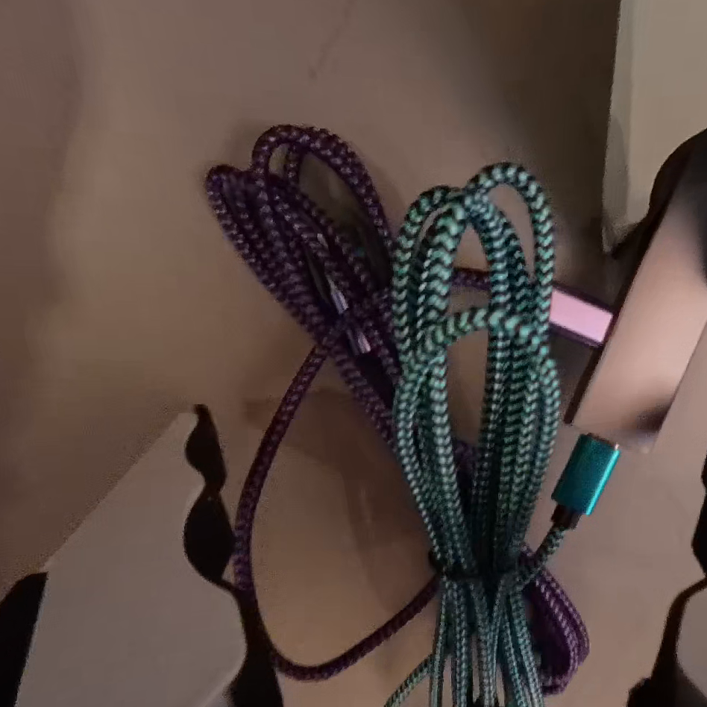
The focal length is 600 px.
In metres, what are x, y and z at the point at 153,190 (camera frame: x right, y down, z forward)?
(-0.044, -0.036, 0.160)

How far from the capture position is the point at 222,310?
163 mm

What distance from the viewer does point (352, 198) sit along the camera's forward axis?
0.155 m

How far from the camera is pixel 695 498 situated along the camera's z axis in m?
0.157

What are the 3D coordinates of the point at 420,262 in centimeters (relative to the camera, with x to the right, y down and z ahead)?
(1.2, -1.5, 10.7)

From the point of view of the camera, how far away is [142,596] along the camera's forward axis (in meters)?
0.081

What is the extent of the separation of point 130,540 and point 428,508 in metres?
0.059

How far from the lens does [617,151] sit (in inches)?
4.66

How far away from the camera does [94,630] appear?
0.251 ft

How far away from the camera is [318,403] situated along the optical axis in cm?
16.5

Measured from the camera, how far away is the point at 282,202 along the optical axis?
0.145 m
